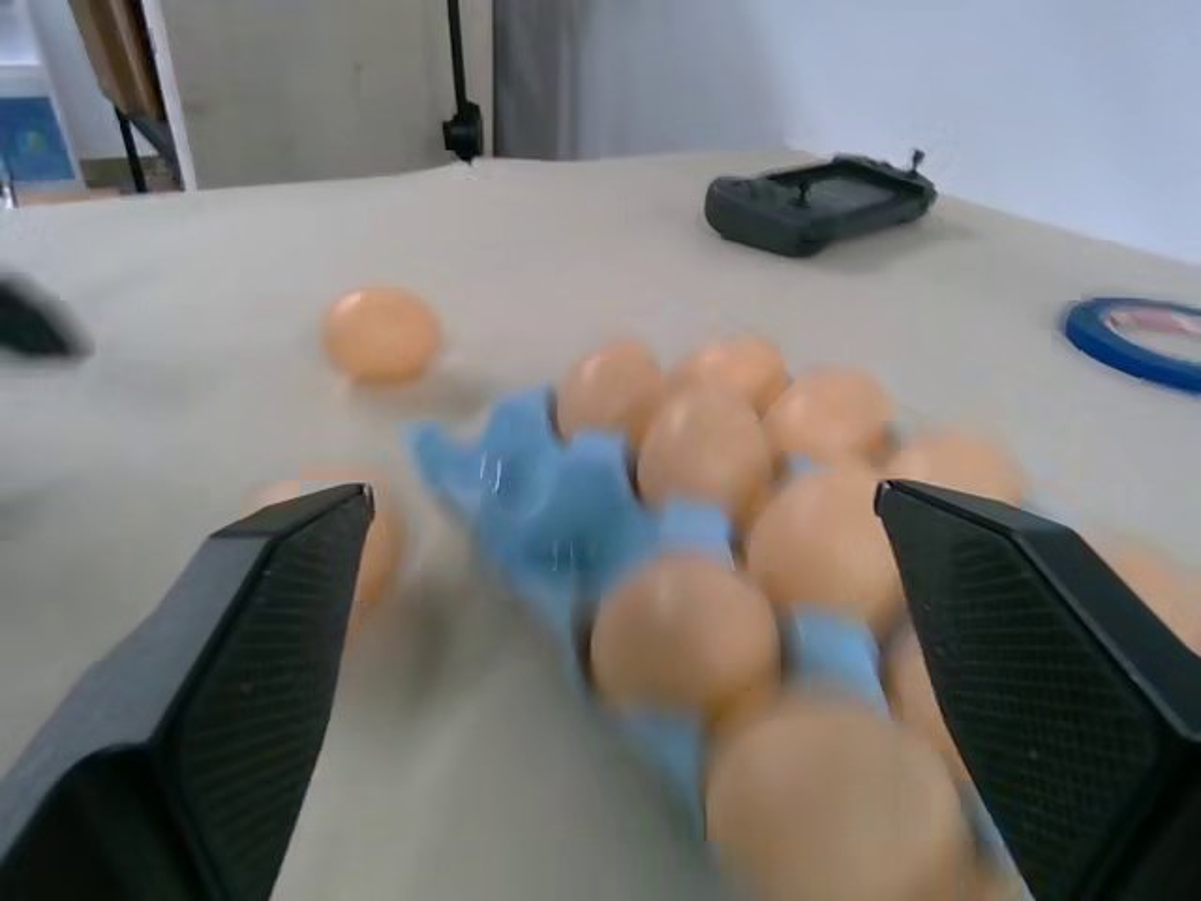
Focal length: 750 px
Q1. The egg at pixel <381, 333>: how wide?
(A) 0.7 inches
(B) 2.0 inches
(C) 1.2 inches
(D) 0.4 inches
A1. B

